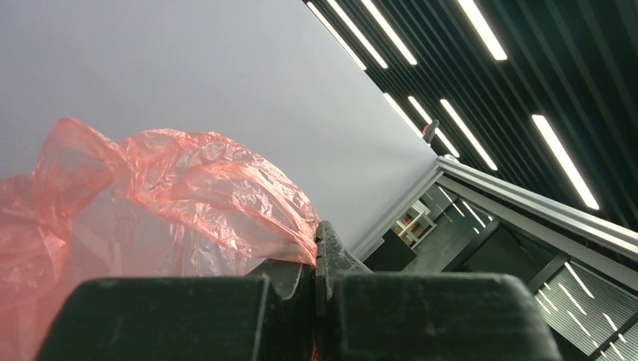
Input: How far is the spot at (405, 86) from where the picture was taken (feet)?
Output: 13.3
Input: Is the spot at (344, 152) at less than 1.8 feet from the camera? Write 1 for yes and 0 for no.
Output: 0
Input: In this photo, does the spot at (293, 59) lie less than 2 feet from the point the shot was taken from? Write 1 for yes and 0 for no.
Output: 0
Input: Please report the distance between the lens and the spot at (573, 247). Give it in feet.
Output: 12.0
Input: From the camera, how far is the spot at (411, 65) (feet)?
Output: 11.4
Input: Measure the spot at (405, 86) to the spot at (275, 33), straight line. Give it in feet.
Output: 11.9
